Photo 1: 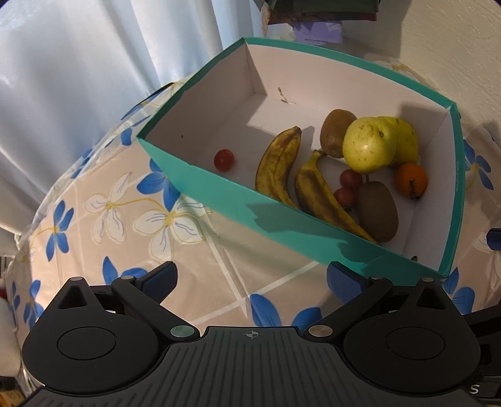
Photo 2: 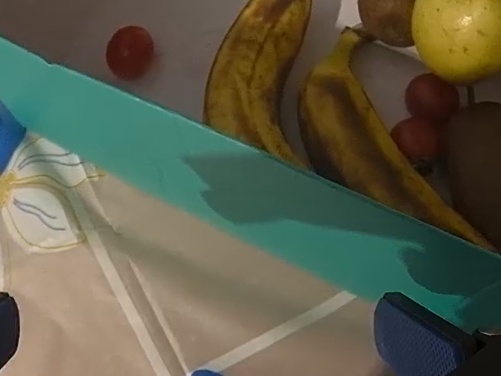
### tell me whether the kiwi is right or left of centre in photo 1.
right

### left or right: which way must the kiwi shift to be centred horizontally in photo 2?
left

